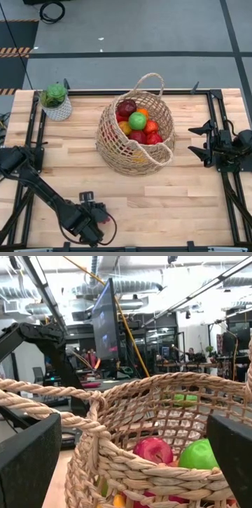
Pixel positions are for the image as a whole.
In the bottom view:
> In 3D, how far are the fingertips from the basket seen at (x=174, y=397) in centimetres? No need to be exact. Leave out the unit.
34
